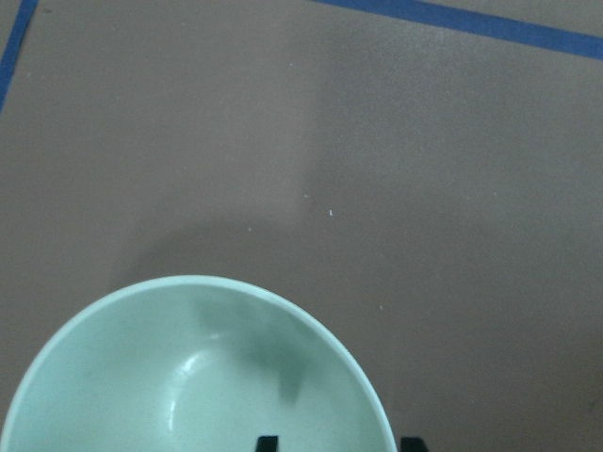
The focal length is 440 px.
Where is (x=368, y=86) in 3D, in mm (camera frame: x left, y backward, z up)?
(-30, -198, 63)

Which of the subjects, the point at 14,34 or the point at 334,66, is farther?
the point at 14,34

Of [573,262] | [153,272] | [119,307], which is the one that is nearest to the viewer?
[119,307]

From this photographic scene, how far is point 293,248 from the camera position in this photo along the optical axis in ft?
0.643

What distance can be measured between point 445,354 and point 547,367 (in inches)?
1.63

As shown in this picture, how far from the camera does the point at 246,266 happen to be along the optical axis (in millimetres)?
198

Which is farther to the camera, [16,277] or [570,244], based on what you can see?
[16,277]

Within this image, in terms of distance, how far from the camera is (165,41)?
21.2cm

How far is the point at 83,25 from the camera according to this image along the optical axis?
218 mm

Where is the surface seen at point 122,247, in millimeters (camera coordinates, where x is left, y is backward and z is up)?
(85, -205, -11)

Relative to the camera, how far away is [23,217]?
8.38 inches

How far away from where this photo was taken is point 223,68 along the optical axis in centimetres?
20.7

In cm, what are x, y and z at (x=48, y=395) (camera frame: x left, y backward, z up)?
(9.2, -15.7, -6.2)

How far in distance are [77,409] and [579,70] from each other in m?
0.249

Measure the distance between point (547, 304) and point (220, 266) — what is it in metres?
0.142

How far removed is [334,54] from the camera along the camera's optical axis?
0.202m

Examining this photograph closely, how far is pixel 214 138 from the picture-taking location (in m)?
0.205

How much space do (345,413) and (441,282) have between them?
2.70 inches

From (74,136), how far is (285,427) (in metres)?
0.170

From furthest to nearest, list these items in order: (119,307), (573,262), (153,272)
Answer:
(153,272), (573,262), (119,307)

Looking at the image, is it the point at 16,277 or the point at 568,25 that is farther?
the point at 16,277

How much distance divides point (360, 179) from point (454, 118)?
49 mm

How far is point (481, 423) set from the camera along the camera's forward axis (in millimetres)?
181
